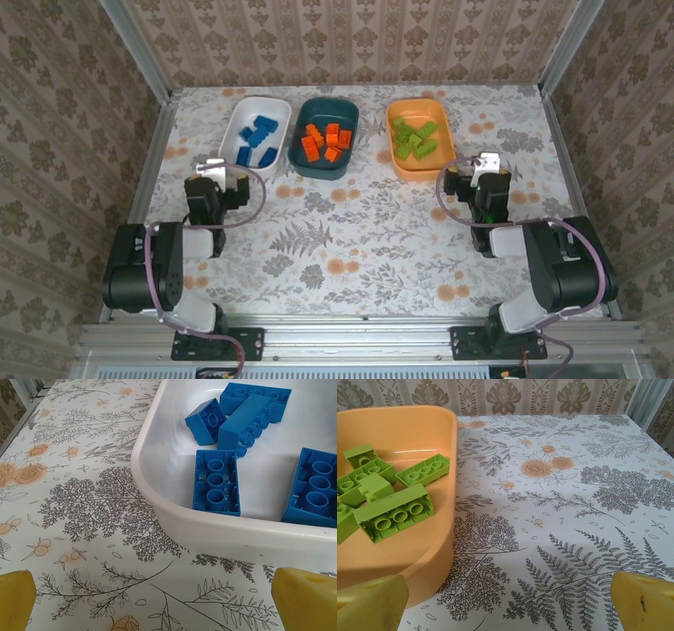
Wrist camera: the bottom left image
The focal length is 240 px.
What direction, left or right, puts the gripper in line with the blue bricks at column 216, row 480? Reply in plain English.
Measured against the claw, the blue bricks at column 216, row 480 lie right.
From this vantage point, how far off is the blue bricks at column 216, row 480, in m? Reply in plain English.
The distance from the camera to the blue bricks at column 216, row 480 comes out to 0.184 m.
